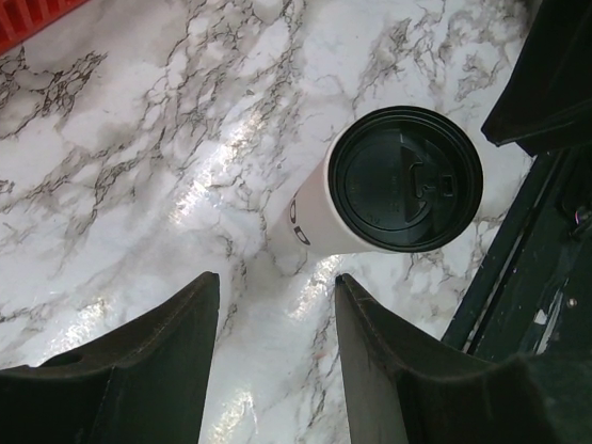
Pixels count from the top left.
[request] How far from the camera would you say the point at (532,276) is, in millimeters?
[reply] 432 millimeters
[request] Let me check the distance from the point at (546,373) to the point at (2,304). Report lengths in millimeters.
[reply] 326 millimeters
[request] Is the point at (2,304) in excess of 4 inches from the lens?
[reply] Yes
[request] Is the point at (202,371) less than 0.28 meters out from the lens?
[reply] Yes
